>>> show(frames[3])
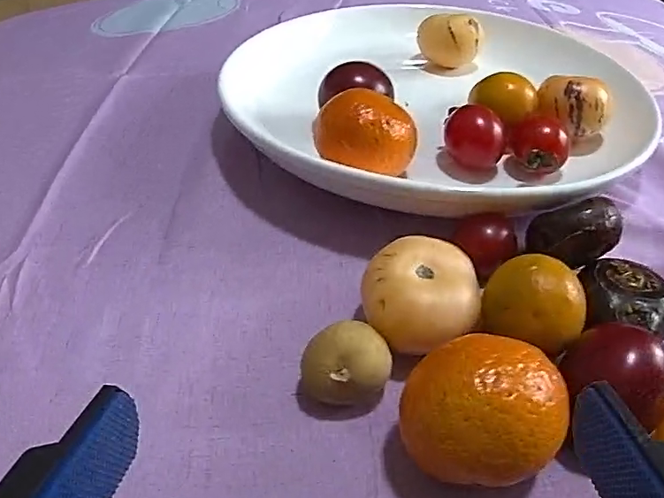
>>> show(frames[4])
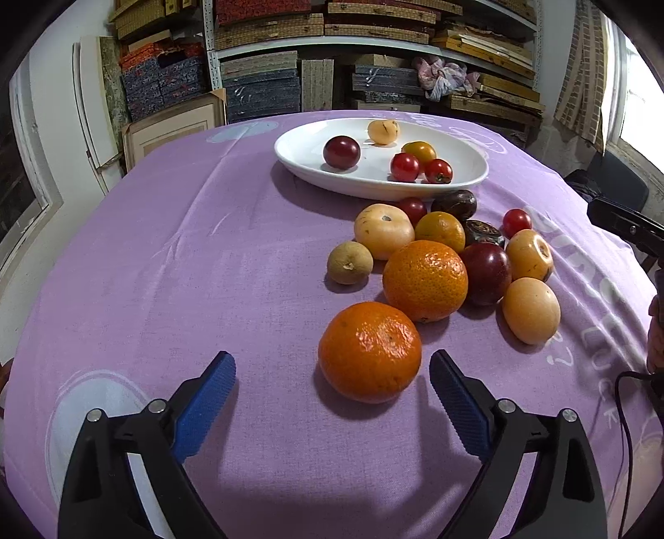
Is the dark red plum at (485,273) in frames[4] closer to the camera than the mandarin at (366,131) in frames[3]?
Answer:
yes
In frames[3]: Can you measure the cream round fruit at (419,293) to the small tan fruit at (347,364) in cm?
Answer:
3.4 centimeters
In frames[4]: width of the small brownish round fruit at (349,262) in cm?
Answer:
2.9 centimeters
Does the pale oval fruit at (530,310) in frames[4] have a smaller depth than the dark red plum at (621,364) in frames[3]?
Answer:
yes
